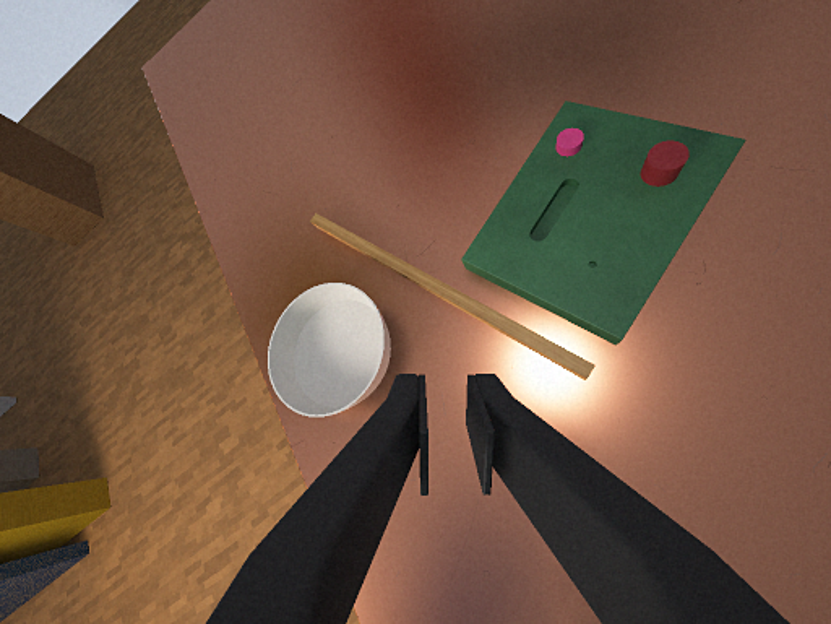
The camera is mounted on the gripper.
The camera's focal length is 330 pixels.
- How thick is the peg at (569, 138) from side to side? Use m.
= 0.020
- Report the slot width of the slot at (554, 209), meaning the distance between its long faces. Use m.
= 0.013
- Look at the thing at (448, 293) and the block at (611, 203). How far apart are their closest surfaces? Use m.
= 0.022
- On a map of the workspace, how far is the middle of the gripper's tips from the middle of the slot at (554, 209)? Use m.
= 0.158
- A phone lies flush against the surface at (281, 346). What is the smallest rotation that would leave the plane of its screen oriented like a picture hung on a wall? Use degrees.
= 13
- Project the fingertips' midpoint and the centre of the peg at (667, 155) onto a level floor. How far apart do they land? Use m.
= 0.208
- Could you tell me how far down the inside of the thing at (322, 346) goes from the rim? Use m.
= 0.026
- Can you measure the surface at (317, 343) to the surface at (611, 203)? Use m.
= 0.273
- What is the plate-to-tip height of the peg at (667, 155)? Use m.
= 0.018
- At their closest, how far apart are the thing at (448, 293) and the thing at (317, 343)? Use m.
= 0.035
